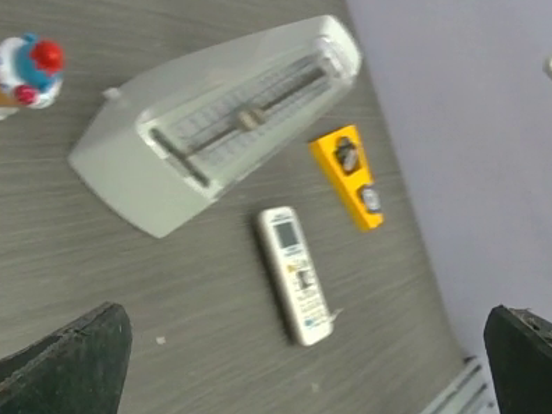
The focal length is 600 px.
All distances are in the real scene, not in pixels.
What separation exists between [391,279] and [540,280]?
0.23m

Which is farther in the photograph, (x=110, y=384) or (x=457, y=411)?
(x=457, y=411)

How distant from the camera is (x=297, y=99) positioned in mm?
383

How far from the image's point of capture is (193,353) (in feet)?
1.53

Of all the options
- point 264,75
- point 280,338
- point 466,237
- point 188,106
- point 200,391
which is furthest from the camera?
point 466,237

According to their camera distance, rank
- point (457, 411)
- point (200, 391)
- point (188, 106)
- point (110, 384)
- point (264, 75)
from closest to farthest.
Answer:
point (110, 384) → point (264, 75) → point (188, 106) → point (200, 391) → point (457, 411)

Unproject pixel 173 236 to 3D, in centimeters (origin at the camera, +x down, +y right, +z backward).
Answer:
(2.4, -8.1, -49.1)

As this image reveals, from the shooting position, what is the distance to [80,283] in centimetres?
41.4

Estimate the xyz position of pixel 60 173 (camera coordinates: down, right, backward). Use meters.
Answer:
(-0.022, -0.146, -0.429)

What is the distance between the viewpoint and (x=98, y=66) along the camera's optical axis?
48.7cm

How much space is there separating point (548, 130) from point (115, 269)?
2.016 ft

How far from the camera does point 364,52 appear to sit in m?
0.92

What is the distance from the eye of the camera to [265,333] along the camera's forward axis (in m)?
0.54

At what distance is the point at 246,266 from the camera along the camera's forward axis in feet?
1.79

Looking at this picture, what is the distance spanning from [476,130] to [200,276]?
51.8 cm

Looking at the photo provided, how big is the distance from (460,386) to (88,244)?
1.939 feet

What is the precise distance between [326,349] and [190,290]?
183mm

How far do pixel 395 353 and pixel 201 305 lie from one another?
0.31 meters

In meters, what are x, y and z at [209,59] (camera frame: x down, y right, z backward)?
(-0.099, -0.043, -0.418)

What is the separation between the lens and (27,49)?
1.191ft

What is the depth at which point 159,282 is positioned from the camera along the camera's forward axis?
0.47m

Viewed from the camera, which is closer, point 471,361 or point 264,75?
point 264,75

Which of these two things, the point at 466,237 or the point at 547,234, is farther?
the point at 466,237
